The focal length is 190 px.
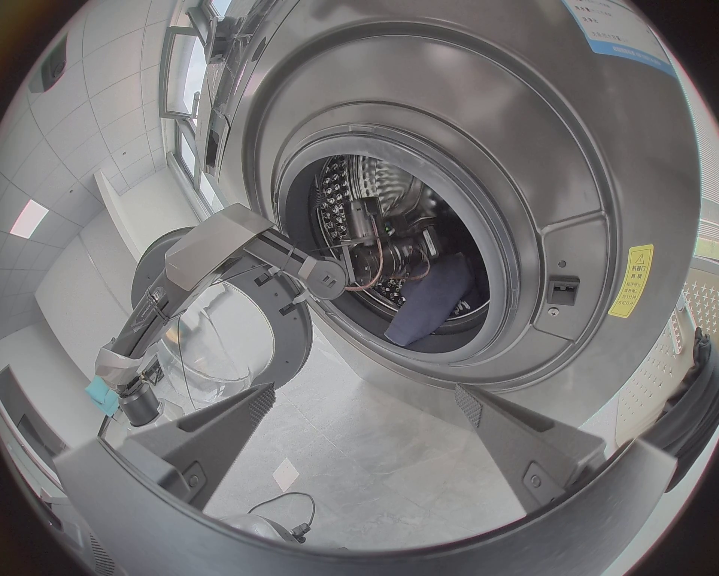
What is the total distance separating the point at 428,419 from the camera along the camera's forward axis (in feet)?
1.472

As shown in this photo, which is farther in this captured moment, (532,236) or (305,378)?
(305,378)

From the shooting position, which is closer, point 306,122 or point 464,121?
point 464,121

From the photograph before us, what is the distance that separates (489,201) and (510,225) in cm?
2.1

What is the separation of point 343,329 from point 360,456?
384 mm

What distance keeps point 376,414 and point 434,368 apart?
14.40 inches

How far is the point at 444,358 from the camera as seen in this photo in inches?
9.42

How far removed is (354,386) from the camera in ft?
2.116

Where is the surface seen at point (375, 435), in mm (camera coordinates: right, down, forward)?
(43, 424, 473)

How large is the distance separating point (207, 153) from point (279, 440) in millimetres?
856

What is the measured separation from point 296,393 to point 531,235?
873 mm

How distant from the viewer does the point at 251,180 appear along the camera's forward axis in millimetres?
237

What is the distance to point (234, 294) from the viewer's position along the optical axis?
0.327 m

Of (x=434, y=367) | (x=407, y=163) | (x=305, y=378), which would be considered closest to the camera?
(x=407, y=163)

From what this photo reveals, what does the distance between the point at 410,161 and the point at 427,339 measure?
0.257 metres

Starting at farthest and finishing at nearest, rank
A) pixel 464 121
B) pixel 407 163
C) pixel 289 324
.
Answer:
pixel 289 324
pixel 407 163
pixel 464 121

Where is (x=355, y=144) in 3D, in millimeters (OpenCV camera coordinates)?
(-3, -103, 120)

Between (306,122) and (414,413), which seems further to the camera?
(414,413)

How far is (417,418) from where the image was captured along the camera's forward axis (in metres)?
0.465

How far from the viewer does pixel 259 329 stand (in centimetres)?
36.3

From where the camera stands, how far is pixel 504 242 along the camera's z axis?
0.107m

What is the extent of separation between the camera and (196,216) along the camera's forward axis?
2754 mm

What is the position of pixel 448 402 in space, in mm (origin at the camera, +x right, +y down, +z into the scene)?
(169, 221, 322)
